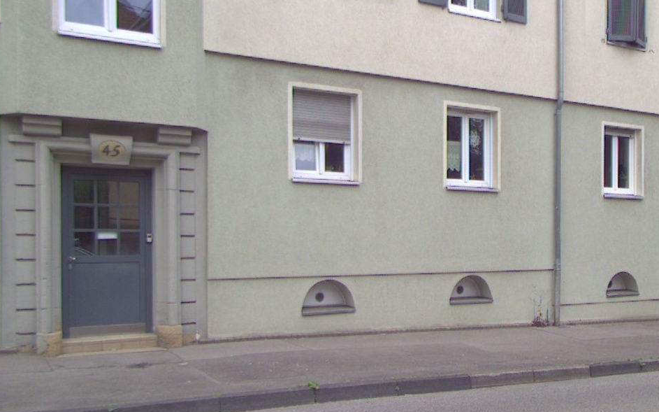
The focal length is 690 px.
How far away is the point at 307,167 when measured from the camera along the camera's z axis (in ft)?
36.9

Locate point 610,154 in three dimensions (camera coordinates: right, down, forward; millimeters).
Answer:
(5961, -1076, 14080)

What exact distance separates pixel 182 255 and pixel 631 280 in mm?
9387

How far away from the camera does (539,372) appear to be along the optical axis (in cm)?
855

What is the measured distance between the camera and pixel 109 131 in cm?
993

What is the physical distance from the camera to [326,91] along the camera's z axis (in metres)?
11.4

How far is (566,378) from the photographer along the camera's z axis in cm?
833

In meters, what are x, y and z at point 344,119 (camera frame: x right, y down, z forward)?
(0.26, -1.35, 11.46)

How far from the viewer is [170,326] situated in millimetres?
9950

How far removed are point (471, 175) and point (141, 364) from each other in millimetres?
6746

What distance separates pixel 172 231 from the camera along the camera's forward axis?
10084mm

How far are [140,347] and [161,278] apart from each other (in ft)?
3.13

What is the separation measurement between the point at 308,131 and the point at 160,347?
389 centimetres

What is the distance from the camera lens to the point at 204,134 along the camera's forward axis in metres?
10.4

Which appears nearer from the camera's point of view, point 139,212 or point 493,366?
point 493,366

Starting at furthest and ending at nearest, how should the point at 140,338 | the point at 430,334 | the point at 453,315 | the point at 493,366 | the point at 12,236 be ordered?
the point at 453,315
the point at 430,334
the point at 140,338
the point at 12,236
the point at 493,366

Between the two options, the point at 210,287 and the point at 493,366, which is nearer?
the point at 493,366

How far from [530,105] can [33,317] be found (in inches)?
355

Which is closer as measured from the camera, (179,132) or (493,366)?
(493,366)

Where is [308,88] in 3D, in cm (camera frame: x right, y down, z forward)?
(-31, -179, 1125)

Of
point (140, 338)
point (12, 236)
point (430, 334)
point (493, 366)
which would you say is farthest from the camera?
point (430, 334)

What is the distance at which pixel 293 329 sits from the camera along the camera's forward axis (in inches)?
426

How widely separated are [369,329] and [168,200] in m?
3.73
